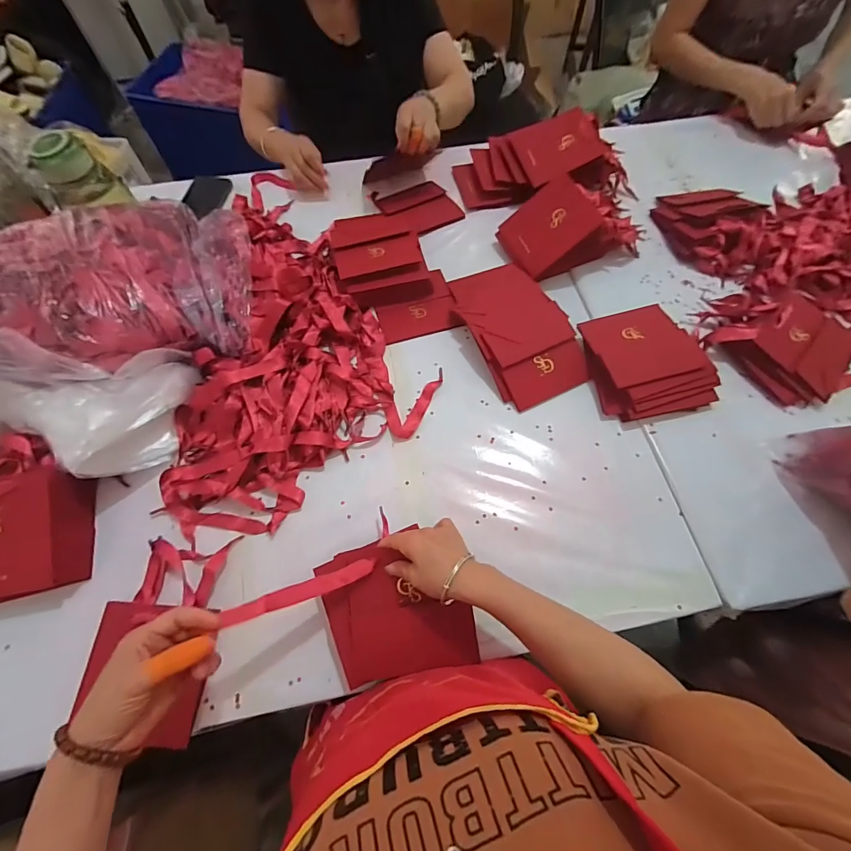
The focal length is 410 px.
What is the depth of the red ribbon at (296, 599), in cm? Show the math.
Endpoints: (219, 623), (375, 565)
Actual size ≈ 17.0 cm
Size in the image = sqrt((375 - 219)^2 + (623 - 565)^2) = 166 px
Depth = focal length * actual size / size in the image = 410 * 17.0 / 166 = 42.0 cm
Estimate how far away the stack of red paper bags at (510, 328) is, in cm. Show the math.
Endpoints: (485, 271), (554, 396)
Actual size ≈ 23.5 cm
Size in the image = sqrt((554 - 485)^2 + (396 - 271)^2) = 143 px
Depth = focal length * actual size / size in the image = 410 * 23.5 / 143 = 67.4 cm
